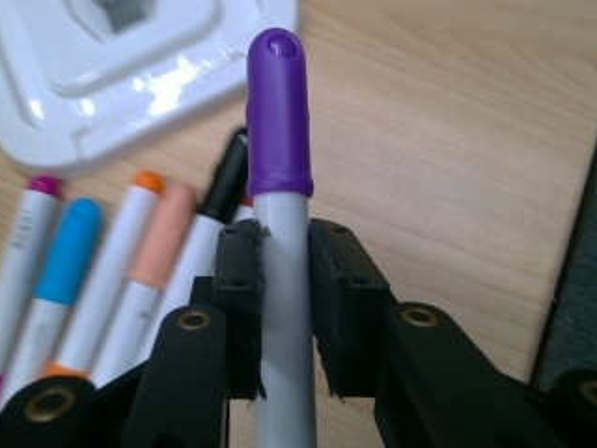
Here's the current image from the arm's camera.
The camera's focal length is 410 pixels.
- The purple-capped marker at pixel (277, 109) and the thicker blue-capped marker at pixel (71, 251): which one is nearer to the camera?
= purple-capped marker
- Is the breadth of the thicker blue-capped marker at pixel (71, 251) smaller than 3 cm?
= Yes.
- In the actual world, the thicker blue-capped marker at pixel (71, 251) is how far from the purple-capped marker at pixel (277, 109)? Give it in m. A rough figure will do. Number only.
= 0.12
